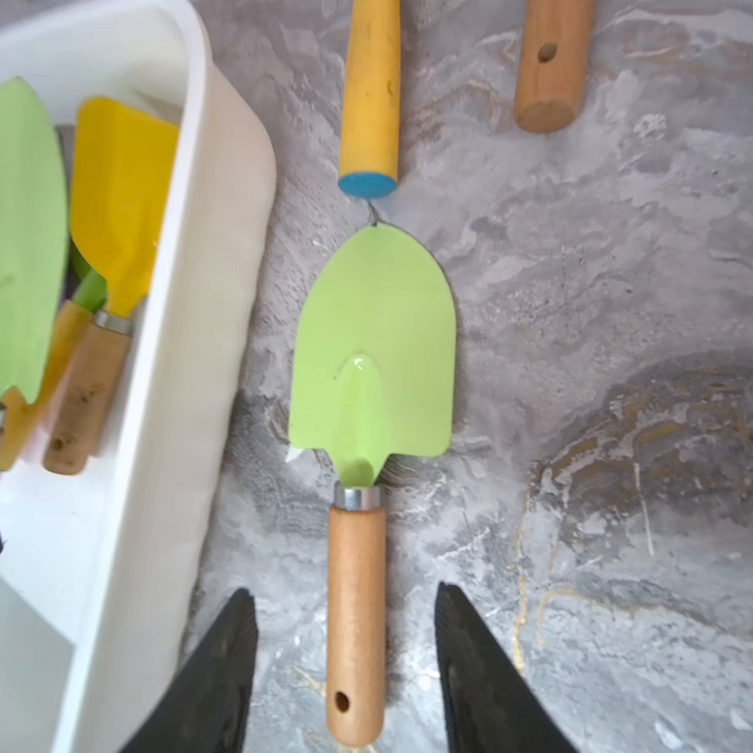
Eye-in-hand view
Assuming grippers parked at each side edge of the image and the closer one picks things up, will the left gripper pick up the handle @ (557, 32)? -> no
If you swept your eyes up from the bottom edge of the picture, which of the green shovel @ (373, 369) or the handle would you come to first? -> the green shovel
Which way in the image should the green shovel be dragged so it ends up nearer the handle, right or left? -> right
